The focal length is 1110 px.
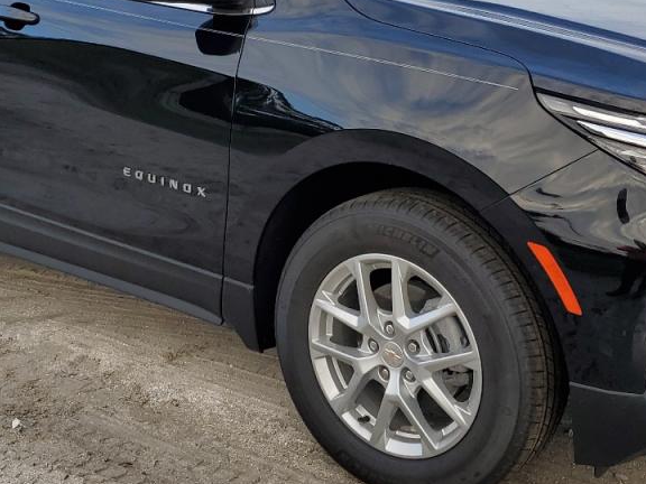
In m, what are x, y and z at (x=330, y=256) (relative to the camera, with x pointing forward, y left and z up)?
(2.86, -0.02, -0.03)

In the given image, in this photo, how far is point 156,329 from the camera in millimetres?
4082

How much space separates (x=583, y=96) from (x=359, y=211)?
25.1 inches

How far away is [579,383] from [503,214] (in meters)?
0.42

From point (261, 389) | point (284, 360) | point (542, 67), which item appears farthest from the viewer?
point (261, 389)

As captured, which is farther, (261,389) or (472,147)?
(261,389)

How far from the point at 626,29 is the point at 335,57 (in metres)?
0.75

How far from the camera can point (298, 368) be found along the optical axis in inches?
119

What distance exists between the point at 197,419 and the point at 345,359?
702 mm

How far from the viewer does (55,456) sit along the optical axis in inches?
125

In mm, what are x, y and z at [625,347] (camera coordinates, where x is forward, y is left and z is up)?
(2493, -672, -233)

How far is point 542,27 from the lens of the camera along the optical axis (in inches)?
107

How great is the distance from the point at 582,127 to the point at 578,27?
400 millimetres

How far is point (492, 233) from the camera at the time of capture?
265 centimetres

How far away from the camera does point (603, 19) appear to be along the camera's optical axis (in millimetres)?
2865

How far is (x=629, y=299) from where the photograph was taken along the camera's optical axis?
2456 mm

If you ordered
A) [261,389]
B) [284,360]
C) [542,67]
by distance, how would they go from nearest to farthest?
1. [542,67]
2. [284,360]
3. [261,389]

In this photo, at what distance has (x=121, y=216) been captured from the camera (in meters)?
3.36

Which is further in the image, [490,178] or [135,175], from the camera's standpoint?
[135,175]

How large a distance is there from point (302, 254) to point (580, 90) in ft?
2.82

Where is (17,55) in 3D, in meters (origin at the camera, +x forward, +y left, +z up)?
(3.54, 0.99, 0.60)

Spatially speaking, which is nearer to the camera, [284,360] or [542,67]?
[542,67]

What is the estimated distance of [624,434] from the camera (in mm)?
2575
